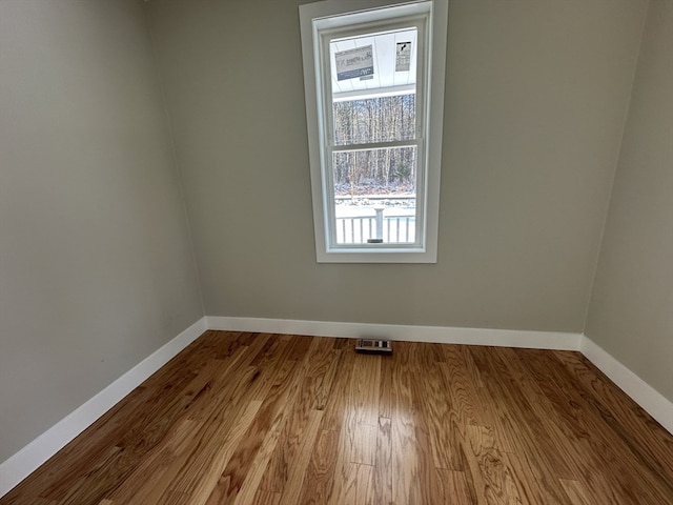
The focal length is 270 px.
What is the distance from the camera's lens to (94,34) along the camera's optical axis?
4.72ft

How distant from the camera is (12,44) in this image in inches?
44.2

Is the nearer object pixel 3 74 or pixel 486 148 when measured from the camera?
pixel 3 74

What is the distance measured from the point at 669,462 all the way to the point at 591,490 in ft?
1.37

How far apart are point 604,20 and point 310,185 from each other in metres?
1.80

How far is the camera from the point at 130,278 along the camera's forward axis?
163cm

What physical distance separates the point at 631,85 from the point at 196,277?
304 cm

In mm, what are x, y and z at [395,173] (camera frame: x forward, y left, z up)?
(1876, -418, 558)

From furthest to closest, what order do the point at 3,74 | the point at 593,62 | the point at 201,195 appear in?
the point at 201,195 > the point at 593,62 > the point at 3,74

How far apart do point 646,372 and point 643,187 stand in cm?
94

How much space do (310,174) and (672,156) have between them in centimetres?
184

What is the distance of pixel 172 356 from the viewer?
194 centimetres

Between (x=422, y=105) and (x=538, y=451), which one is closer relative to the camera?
(x=538, y=451)

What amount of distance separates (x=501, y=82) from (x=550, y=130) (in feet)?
1.32

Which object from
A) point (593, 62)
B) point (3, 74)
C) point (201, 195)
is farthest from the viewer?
point (201, 195)

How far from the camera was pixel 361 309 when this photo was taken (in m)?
2.05

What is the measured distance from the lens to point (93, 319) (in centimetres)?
142

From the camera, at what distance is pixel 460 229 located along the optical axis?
1785mm

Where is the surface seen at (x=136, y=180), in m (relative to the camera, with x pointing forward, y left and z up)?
(1.67, 1.25, 0.45)

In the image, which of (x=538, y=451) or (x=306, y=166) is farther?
(x=306, y=166)

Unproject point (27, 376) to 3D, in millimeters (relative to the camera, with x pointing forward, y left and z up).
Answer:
(1160, 1341, -537)

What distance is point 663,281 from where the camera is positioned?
1.27m

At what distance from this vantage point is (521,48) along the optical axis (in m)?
1.48
